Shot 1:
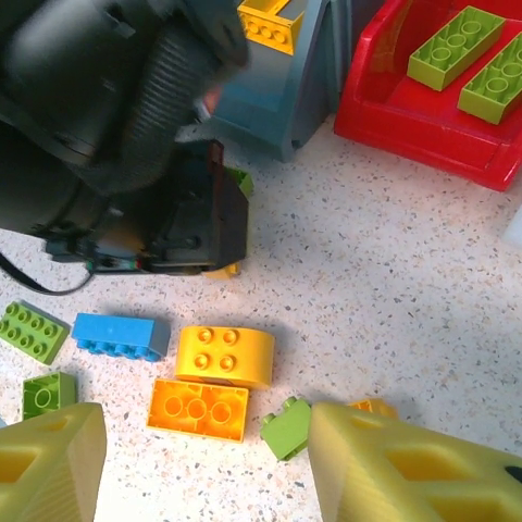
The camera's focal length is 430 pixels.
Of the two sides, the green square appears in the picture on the left.
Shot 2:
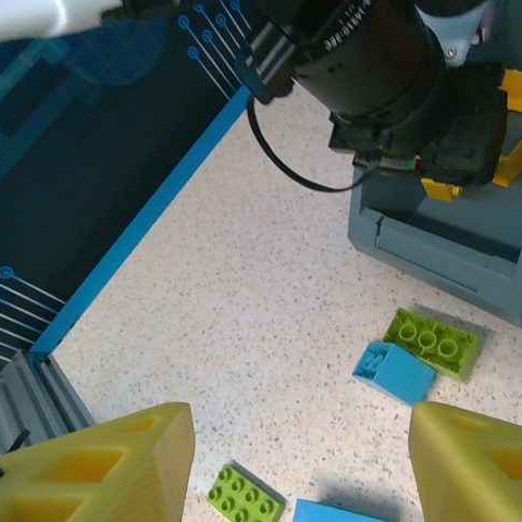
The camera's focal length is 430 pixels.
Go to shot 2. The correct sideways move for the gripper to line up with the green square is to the right.
